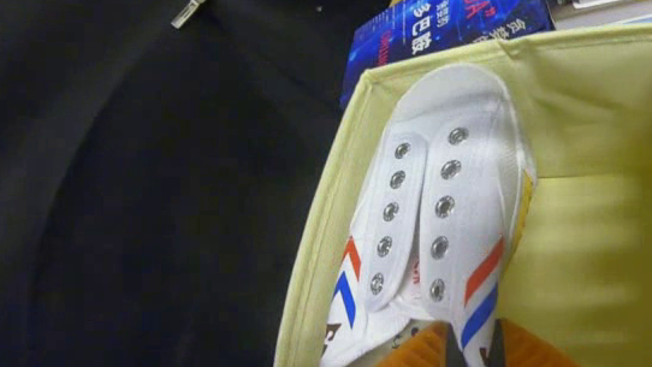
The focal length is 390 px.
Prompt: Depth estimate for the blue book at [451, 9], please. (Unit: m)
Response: 0.390 m

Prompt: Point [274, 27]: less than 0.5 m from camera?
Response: no

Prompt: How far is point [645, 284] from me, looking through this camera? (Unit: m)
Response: 0.193 m

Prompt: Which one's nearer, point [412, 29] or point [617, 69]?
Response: point [617, 69]

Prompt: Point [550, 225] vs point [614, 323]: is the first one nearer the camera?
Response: no

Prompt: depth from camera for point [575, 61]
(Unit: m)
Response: 0.168 m

